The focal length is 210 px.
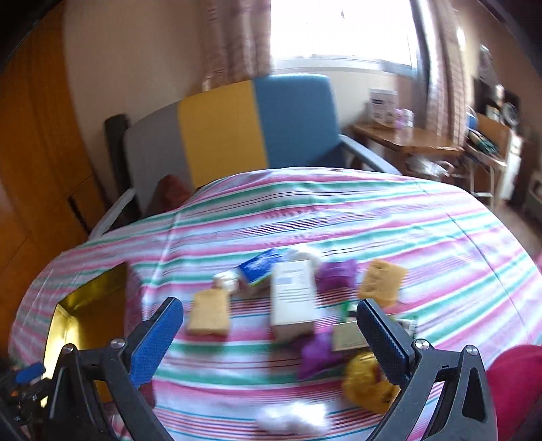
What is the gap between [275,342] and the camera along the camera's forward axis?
24.7 centimetres

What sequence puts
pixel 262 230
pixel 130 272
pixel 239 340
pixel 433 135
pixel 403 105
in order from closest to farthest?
pixel 239 340
pixel 130 272
pixel 262 230
pixel 433 135
pixel 403 105

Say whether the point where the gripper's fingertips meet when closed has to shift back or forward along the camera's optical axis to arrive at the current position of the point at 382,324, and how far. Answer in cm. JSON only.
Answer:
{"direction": "back", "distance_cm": 4.9}

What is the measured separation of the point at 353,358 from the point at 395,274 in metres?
0.139

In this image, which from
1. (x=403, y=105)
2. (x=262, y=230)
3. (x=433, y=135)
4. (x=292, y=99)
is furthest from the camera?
(x=403, y=105)

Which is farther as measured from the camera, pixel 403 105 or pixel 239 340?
pixel 403 105

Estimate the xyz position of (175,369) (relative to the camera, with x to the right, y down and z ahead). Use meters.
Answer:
(-0.128, 0.180, 0.221)

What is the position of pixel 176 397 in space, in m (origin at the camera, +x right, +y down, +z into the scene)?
(-0.118, 0.204, 0.188)

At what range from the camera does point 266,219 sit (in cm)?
45.8

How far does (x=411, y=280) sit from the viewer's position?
0.275m

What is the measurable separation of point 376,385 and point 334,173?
0.485 meters

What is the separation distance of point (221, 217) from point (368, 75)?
132.3 centimetres

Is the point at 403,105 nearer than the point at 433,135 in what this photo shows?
No

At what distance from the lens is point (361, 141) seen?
3.751 feet

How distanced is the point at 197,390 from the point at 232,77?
125.1cm

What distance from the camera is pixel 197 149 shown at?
89.7 cm

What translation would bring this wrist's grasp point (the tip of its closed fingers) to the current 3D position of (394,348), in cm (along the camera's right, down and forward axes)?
(5.0, 0.9, -6.4)

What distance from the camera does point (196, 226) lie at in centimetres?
48.3

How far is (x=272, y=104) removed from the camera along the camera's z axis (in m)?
0.819

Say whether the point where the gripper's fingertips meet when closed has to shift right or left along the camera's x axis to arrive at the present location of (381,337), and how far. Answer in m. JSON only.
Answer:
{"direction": "right", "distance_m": 0.050}

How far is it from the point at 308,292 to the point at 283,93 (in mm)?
919

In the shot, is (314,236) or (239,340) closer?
(239,340)

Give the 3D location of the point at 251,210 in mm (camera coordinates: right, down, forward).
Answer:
(-42, -62, 483)

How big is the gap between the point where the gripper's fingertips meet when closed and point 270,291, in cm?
19.2

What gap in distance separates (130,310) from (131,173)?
3.252ft

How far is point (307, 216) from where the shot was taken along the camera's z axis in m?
0.447

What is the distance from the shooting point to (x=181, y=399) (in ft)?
0.610
